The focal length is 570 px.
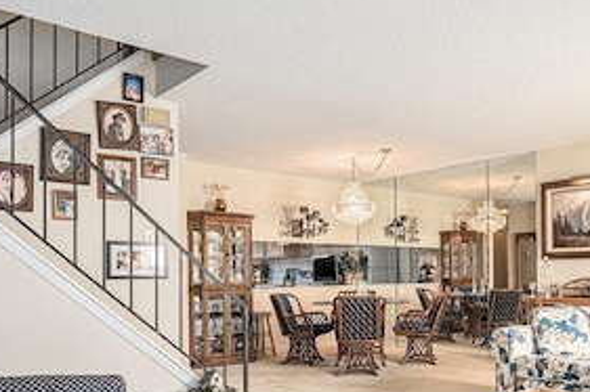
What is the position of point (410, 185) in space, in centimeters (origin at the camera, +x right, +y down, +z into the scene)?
(217, -16, 1042)

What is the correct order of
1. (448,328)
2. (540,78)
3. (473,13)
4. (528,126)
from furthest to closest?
(448,328)
(528,126)
(540,78)
(473,13)

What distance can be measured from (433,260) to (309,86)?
7.13 metres

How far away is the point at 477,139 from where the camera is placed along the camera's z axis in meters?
6.33

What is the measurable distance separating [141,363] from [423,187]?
7808mm

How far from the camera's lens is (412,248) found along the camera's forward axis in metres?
10.7

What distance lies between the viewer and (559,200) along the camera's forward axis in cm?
653

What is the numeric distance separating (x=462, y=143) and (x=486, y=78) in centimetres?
222

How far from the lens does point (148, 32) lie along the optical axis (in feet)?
13.0

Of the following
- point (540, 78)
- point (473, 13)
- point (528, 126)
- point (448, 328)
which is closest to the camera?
point (473, 13)

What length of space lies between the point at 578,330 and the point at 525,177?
536cm

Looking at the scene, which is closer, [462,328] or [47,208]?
[47,208]

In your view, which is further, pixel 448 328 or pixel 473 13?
pixel 448 328

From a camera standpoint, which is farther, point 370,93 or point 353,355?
point 353,355

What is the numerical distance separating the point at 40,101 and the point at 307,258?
5131 millimetres

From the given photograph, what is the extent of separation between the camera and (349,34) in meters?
3.78

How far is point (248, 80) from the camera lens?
4.76 meters

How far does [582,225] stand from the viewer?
20.5 ft

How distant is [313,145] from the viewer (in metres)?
6.96

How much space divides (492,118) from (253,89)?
2305 mm

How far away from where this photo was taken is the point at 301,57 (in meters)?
4.21

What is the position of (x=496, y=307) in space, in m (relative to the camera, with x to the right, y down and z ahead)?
(3.13, 1.72, 8.31)

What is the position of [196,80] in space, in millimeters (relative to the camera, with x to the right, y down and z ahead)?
(-734, -871, 4817)
